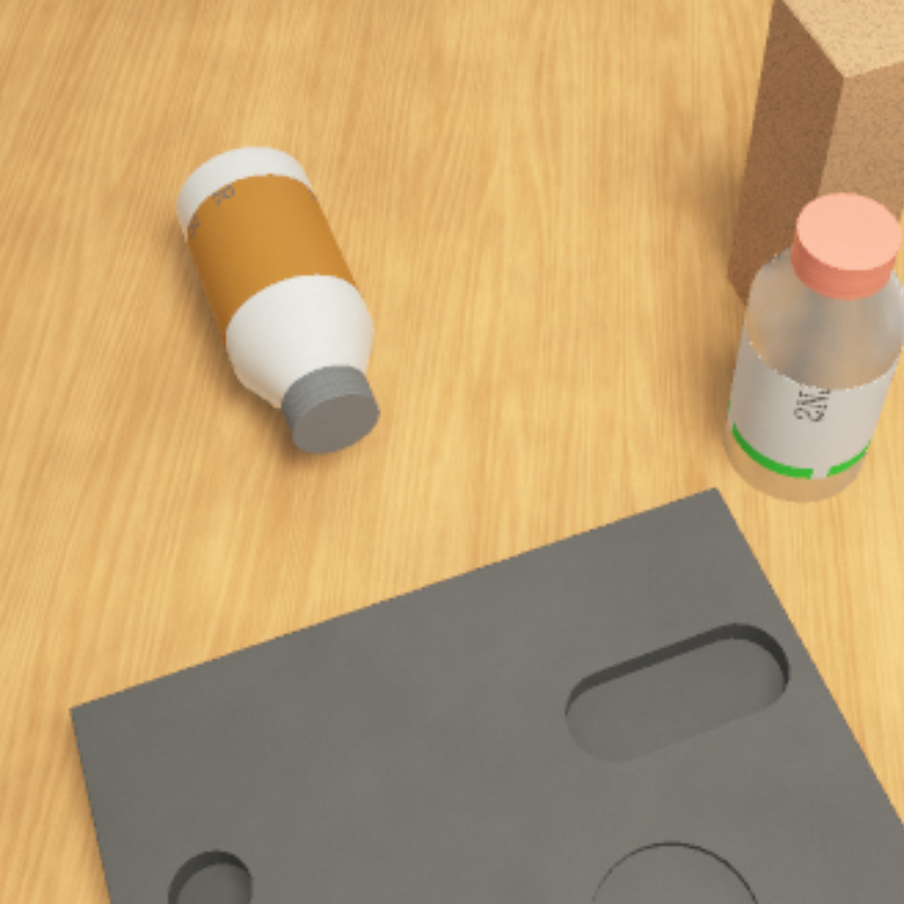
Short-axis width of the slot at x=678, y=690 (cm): 2.9 cm
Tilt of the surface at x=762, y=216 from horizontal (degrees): 90 degrees
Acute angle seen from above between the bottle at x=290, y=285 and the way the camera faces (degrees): 17 degrees
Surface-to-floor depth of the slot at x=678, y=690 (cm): 1.0 cm
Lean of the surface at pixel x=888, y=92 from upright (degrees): 0 degrees
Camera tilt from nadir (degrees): 34 degrees
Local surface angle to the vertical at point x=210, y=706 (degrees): 90 degrees
